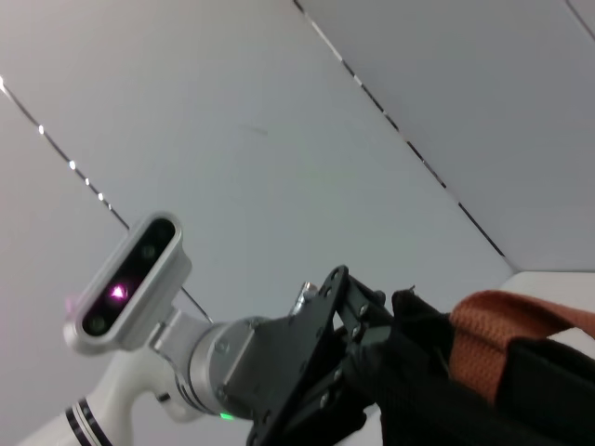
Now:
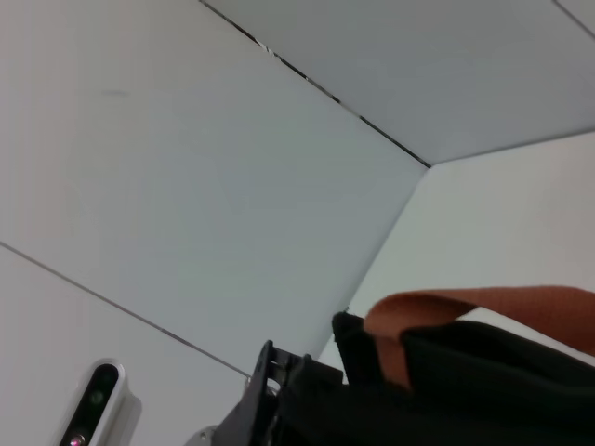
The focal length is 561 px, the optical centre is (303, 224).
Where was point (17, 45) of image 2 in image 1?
[194, 72]
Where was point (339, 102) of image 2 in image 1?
[447, 191]
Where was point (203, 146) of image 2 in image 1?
[316, 195]
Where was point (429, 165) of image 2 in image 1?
[518, 271]
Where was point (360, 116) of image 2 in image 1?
[463, 208]
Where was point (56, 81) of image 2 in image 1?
[215, 109]
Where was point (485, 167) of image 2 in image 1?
[574, 284]
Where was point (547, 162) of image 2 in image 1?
out of view
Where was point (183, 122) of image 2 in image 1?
[306, 170]
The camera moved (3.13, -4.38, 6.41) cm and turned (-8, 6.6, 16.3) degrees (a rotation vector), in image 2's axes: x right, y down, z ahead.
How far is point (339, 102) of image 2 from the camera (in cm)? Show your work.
Same point in image 1: (447, 191)
Lens distortion: small
Without the rotation = (447, 191) rotated by (8, -6.6, -16.3) degrees = (357, 83)
Shift in y = 83 - 102 = -19 px
Pixels from centre = 83 - 224 = -141 px
Depth = (focal length * move down - pixels from centre * move ahead) / shift = (561 * (-4.38) - (-141) * 6.41) / (-19) = (-2457.18 - (-903.81)) / (-19) = -1553.37 / (-19) = 81.8 cm
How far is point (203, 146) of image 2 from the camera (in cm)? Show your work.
Same point in image 1: (316, 195)
Lens distortion: small
Without the rotation = (316, 195) rotated by (8, -6.6, -16.3) degrees = (232, 123)
Shift in x = 232 - 203 = 29 px
Pixels from centre = 232 - 303 = -71 px
Depth = (focal length * move right - pixels from centre * move ahead) / shift = (561 * 3.13 - (-71) * 6.41) / 29 = (1755.93 - (-455.11)) / 29 = 2211.04 / 29 = 76.2 cm
